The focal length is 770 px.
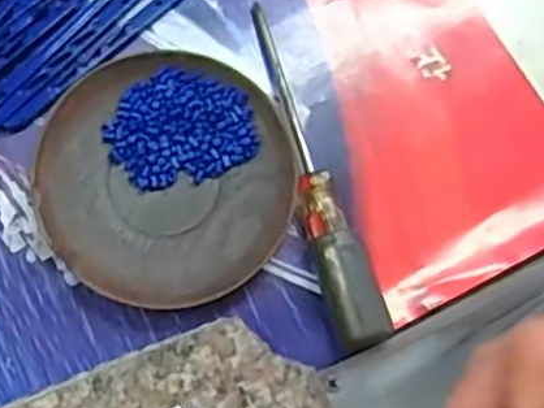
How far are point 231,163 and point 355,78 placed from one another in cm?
7.8

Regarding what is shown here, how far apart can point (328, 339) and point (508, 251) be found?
0.092 m

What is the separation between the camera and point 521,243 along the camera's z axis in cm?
37.1

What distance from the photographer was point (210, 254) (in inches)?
13.42

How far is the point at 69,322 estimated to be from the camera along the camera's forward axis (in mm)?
333

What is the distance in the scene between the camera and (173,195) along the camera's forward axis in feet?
1.148

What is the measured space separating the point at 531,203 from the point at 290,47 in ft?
0.436

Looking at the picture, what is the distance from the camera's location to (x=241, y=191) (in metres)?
0.353

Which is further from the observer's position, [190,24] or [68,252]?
[190,24]

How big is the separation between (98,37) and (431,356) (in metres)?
0.209

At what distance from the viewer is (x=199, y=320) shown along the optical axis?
34.1 centimetres

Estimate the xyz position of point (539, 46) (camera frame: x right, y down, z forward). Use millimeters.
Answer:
(130, -79, 404)

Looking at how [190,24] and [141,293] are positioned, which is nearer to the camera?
[141,293]

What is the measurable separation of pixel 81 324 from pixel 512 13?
262 mm

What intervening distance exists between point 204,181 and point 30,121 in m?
0.087

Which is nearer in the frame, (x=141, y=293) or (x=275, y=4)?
(x=141, y=293)

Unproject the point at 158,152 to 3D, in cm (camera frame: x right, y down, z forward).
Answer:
(-5.2, -2.3, 34.7)

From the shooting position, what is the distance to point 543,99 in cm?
39.6

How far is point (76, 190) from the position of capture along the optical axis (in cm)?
33.8

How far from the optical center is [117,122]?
348 millimetres

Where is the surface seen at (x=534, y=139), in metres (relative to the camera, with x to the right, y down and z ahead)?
(0.123, -0.032, 0.393)
